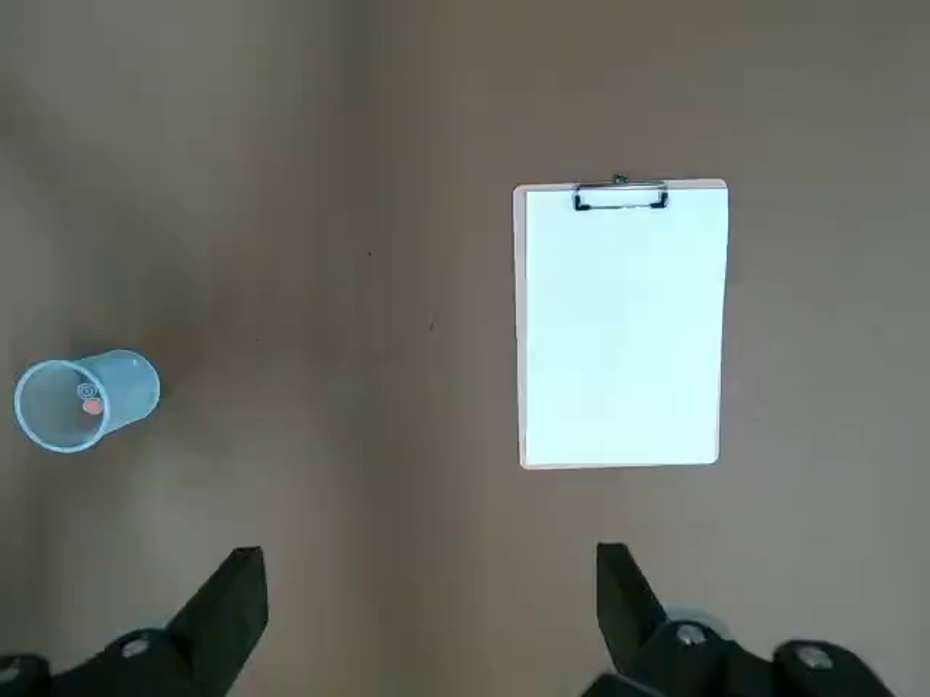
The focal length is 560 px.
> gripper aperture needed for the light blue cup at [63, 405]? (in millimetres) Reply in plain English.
81 mm, roughly.
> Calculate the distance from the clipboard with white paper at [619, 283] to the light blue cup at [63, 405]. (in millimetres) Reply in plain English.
Looks like 589 mm.
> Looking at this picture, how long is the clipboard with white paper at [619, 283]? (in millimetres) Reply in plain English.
around 312 mm
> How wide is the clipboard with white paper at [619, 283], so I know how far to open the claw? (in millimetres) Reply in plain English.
About 221 mm.
